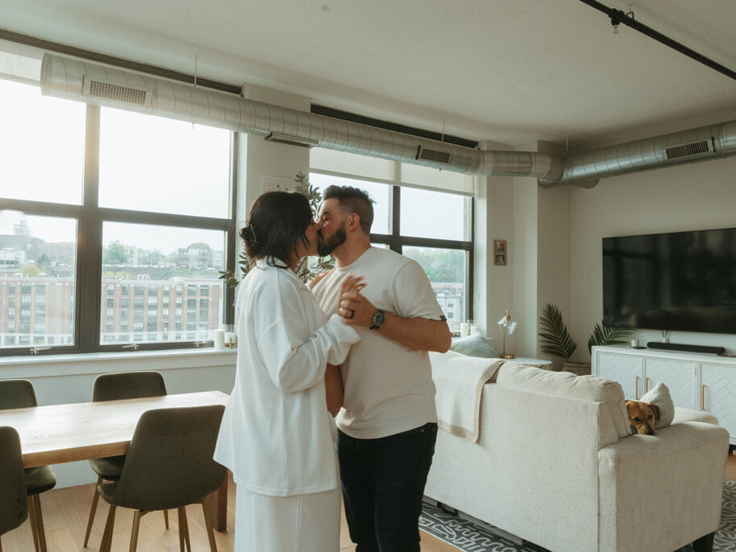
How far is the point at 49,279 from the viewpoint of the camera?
13.9ft

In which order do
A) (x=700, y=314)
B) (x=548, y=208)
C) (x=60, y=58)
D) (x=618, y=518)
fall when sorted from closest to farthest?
1. (x=618, y=518)
2. (x=60, y=58)
3. (x=700, y=314)
4. (x=548, y=208)

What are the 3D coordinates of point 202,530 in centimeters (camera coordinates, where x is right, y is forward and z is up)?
(-94, 317, -145)

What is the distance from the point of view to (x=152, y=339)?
4646 millimetres

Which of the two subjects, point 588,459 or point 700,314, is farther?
point 700,314

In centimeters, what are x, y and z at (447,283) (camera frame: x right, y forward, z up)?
(95, 666, -9)

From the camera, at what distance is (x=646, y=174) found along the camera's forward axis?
6.25 meters

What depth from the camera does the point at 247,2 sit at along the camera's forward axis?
3464 mm

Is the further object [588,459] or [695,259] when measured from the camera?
[695,259]

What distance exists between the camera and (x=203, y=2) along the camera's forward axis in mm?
3478

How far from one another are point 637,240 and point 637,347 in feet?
3.87

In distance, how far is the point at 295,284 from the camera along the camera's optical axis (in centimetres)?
151

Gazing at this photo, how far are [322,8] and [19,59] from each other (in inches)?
90.0

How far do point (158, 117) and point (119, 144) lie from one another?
401 millimetres

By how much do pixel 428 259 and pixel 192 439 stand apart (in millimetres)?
4547

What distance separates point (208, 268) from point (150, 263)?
49 centimetres

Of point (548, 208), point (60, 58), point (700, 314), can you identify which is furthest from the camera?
point (548, 208)

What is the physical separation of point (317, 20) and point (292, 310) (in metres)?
2.88

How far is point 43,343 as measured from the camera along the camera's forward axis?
420cm

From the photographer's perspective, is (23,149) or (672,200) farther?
(672,200)

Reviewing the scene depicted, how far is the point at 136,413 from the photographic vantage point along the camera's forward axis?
9.21 feet

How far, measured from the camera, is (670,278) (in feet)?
19.4

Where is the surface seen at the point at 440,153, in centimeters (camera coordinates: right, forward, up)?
(71, 546, 120)
